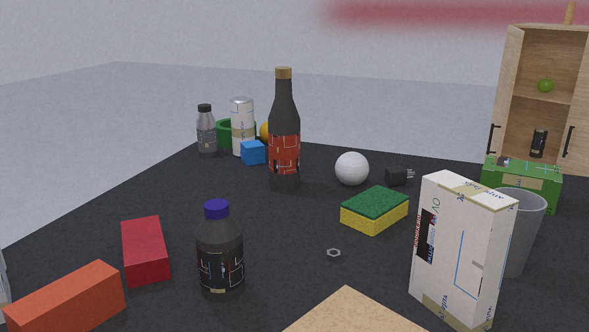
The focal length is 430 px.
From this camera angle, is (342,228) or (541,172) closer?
(342,228)

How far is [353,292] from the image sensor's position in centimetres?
51.3

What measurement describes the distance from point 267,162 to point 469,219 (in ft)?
1.887

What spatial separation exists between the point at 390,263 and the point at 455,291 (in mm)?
139

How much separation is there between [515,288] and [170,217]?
0.532 m

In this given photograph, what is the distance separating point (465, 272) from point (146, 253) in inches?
15.54

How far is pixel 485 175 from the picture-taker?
75.7cm

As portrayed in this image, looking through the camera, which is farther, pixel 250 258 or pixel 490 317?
pixel 250 258

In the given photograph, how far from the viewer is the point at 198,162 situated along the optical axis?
95.7 cm

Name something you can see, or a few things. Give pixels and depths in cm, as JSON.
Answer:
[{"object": "bottle", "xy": [284, 136], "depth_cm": 76.6}, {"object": "can", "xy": [241, 122], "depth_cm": 94.3}, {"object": "block", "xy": [144, 251], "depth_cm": 56.9}]

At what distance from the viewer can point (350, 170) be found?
2.633 feet

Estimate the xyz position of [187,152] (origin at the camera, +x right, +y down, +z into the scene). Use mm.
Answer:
(-255, -32, 1015)

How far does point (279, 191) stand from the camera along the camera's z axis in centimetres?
81.0

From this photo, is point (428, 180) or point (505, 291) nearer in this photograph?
point (428, 180)

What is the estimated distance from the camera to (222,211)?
19.62 inches

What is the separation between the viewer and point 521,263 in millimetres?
561

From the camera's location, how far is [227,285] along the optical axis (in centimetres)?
52.1

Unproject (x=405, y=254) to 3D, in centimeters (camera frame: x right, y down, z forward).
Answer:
(16.3, 12.9, 62.2)
